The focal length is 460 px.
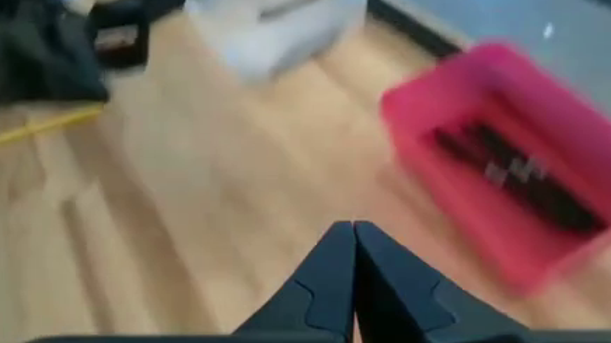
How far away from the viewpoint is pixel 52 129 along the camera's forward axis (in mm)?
537

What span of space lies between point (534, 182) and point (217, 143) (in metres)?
0.30

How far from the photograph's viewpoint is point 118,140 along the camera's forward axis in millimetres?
503

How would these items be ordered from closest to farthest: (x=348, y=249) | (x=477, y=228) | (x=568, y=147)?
(x=348, y=249)
(x=477, y=228)
(x=568, y=147)

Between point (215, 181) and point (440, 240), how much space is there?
0.22 meters

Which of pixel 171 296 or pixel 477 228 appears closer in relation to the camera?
pixel 477 228

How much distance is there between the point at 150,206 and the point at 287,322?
1.337ft

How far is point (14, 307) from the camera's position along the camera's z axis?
1.325 ft

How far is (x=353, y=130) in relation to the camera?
445 millimetres

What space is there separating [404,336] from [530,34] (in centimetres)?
188.1

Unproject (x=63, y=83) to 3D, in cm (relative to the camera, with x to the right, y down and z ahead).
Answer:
(-16.6, -6.1, 31.3)

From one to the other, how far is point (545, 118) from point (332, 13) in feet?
0.81

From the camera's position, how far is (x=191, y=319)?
36.5 cm

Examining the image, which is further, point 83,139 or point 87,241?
point 83,139

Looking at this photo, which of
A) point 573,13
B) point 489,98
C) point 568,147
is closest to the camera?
point 568,147

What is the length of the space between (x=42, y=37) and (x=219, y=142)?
195 millimetres

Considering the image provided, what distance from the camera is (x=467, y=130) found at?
1.347 feet

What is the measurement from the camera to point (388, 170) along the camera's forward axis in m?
0.41

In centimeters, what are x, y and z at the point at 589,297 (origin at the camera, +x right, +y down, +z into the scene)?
(19.9, 8.8, 31.4)

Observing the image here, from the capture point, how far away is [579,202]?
354 millimetres

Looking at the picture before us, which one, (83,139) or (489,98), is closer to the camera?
(489,98)

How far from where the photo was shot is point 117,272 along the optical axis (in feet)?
1.32

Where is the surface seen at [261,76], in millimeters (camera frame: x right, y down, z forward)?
(-49, -106, 506)
